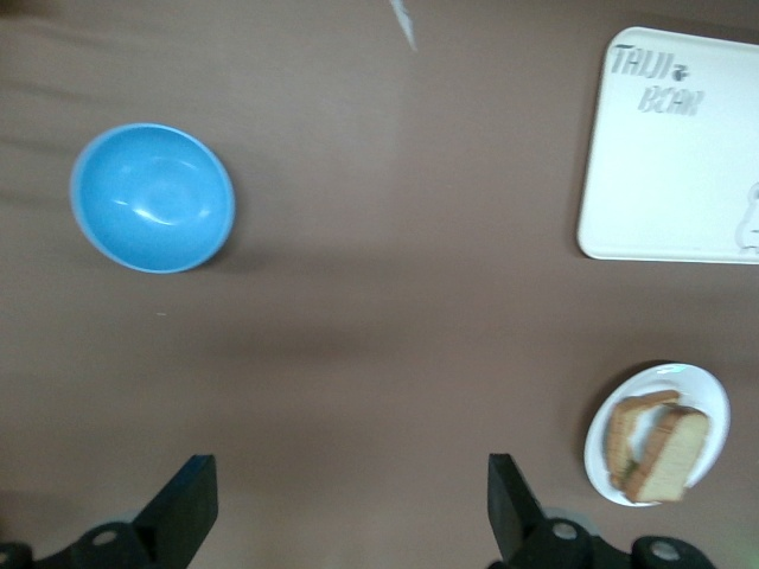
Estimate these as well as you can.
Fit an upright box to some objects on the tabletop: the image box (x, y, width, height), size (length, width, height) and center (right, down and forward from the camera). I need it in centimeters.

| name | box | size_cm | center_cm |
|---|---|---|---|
| blue bowl | [71, 123, 164, 150] | [13.4, 13.4, 4.6] | [-21.1, -8.1, 44.4] |

